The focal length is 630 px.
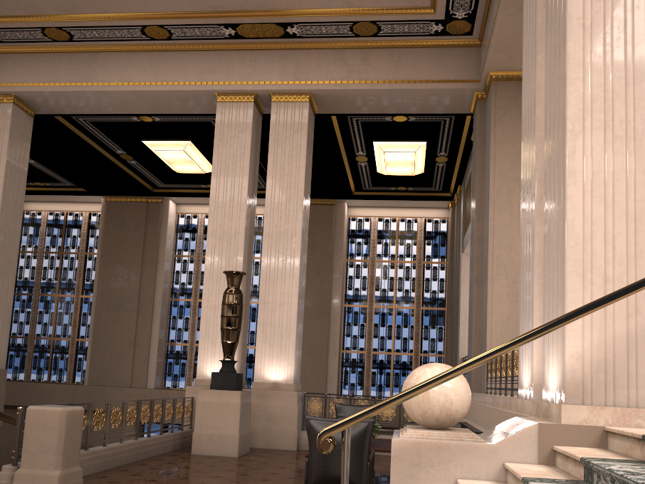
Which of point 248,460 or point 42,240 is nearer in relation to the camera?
point 248,460

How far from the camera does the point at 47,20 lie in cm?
1163

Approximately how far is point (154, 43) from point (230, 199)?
331 centimetres

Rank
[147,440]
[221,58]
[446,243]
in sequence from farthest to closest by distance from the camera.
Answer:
[446,243], [221,58], [147,440]

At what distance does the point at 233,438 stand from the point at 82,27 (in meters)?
7.82

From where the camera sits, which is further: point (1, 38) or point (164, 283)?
point (164, 283)

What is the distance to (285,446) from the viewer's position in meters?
10.1

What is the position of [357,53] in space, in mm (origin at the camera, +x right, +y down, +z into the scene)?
(624, -3356, 11635)

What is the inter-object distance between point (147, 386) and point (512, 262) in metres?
12.0

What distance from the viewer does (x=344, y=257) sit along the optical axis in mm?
18405

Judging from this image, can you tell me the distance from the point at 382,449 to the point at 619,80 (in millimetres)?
4407

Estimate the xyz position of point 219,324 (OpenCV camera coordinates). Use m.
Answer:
(-1.82, 1.45, 11.02)

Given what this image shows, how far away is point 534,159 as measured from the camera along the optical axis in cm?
549

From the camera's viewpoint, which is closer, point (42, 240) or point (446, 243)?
point (446, 243)

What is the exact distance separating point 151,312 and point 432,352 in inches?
324

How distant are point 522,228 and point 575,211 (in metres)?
1.67

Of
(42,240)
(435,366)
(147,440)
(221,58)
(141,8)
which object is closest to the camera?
(435,366)

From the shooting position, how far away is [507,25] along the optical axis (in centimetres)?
929

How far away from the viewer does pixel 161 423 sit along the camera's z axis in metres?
9.13

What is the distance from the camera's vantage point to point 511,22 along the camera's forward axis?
9.22 meters

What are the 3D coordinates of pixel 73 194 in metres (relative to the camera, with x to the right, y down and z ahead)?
(-7.48, -1.40, 19.24)

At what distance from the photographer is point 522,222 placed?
5.93 metres

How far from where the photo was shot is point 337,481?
5.52 m
